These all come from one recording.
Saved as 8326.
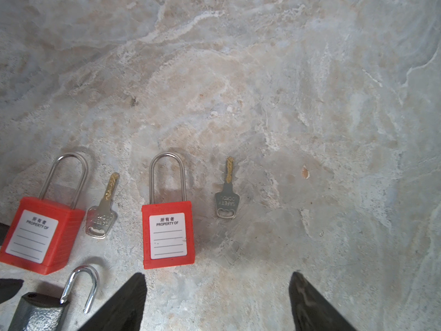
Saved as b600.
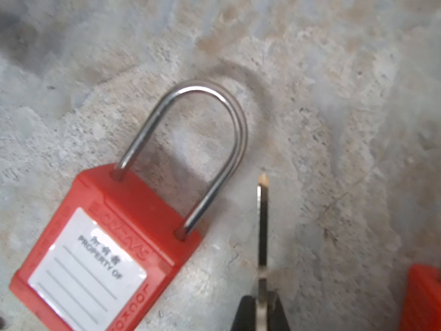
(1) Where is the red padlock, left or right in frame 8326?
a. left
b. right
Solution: a
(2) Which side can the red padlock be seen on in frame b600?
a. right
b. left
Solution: b
